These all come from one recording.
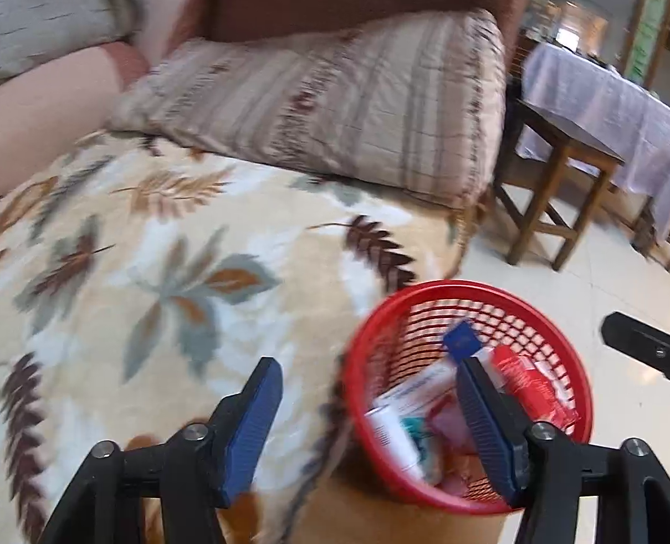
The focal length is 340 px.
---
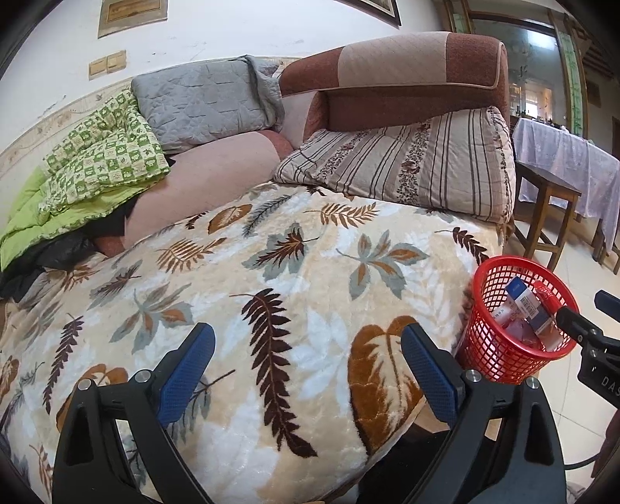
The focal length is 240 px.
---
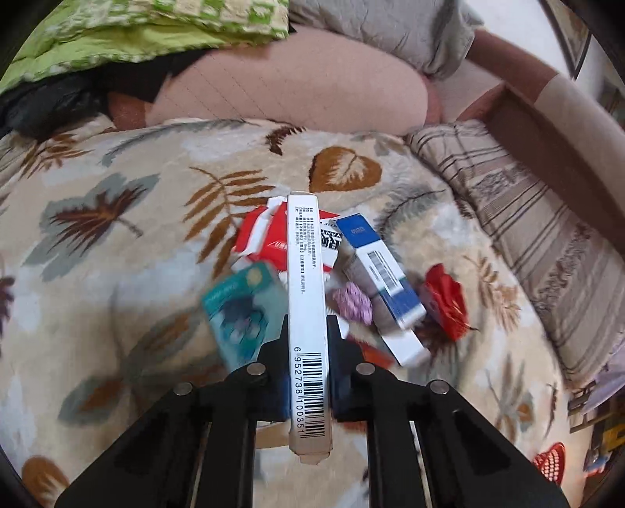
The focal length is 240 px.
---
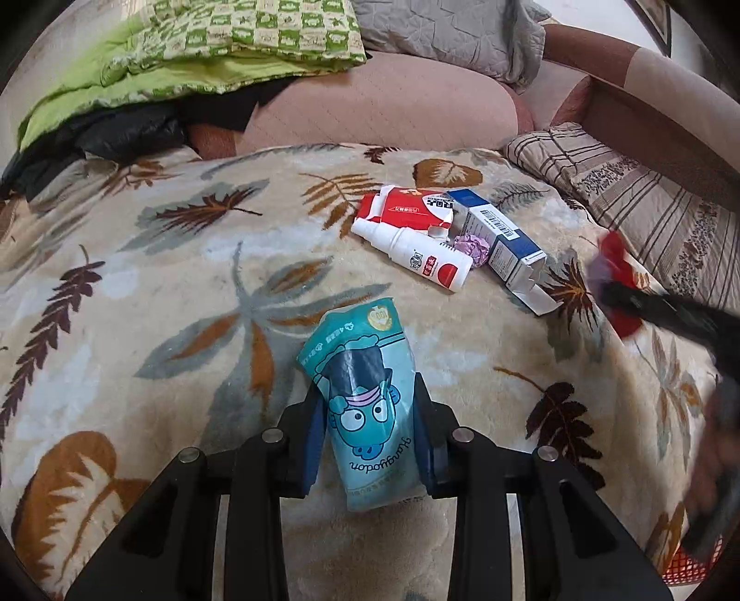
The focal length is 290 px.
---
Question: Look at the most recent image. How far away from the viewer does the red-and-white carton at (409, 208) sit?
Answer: 9.1 inches.

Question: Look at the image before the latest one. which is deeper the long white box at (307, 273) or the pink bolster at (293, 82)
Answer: The pink bolster.

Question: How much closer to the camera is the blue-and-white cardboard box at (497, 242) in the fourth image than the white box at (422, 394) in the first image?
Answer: 4.1 inches.

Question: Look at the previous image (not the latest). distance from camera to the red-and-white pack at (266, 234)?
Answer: 7.6 inches.

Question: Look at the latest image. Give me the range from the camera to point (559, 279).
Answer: 9.3 inches.

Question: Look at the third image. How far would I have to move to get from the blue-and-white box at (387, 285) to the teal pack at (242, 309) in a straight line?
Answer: 4.5 inches.

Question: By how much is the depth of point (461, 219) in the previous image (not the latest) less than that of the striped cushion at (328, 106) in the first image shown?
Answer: 3.3 inches.

